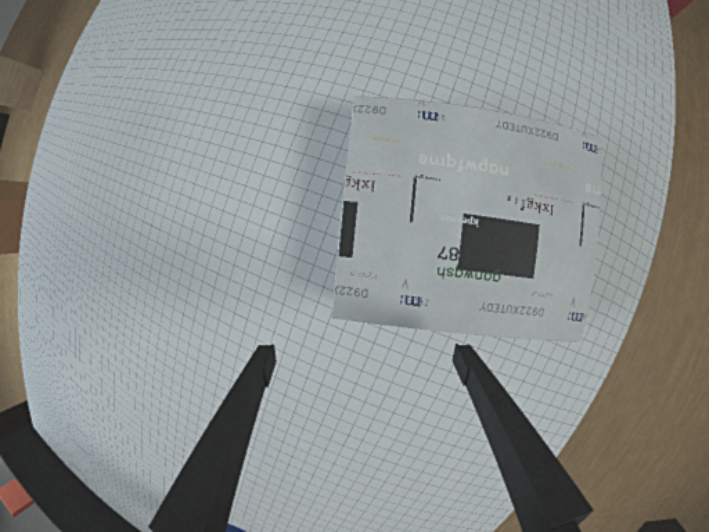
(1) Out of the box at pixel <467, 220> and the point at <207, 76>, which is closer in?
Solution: the box at pixel <467, 220>
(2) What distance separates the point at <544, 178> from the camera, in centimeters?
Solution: approx. 17.9cm
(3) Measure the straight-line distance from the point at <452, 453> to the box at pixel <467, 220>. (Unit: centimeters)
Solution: approx. 21.9cm
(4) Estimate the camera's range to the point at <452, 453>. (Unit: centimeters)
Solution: approx. 25.6cm
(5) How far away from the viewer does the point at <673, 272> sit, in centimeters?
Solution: approx. 70.4cm
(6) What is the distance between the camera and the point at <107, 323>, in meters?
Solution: approx. 0.305m
